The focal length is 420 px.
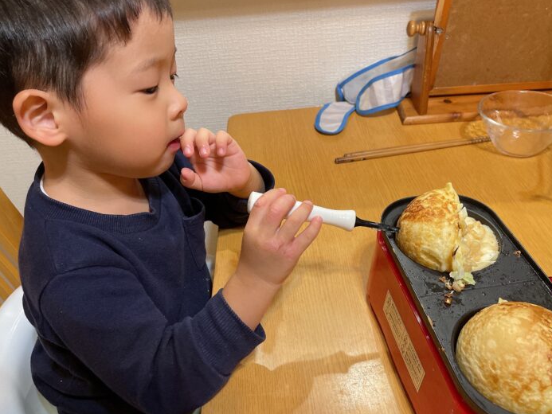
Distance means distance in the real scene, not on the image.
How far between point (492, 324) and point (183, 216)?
503 millimetres

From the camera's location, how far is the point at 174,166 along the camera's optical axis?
79 centimetres

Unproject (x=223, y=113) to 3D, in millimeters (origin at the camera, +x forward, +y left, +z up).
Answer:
(1189, 151, 269)

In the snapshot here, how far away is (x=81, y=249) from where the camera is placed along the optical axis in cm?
53

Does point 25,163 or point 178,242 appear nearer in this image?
point 178,242

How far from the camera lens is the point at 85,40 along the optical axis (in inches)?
18.1

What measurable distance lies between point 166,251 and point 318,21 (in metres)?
0.70

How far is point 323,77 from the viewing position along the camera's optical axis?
1.13 meters

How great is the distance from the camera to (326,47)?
42.2 inches

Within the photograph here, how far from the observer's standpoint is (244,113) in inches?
44.6

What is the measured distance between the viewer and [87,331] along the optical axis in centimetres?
49

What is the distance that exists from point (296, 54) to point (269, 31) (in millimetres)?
94

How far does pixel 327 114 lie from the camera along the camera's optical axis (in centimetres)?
106

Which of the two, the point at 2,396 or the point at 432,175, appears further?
the point at 432,175

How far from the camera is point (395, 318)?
0.54 metres

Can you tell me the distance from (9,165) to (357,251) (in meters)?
1.14

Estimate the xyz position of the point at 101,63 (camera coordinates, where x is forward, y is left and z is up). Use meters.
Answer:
(0.47, 0.20, 0.17)

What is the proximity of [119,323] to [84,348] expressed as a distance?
0.05 m

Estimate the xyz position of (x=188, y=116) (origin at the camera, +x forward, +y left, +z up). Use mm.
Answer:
(1188, 252, 260)

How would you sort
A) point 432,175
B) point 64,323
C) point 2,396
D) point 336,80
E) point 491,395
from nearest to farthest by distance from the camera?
1. point 491,395
2. point 64,323
3. point 2,396
4. point 432,175
5. point 336,80

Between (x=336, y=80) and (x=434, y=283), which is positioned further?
(x=336, y=80)

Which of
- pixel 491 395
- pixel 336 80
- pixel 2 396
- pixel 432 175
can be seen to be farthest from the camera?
pixel 336 80

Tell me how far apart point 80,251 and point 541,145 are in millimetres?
900
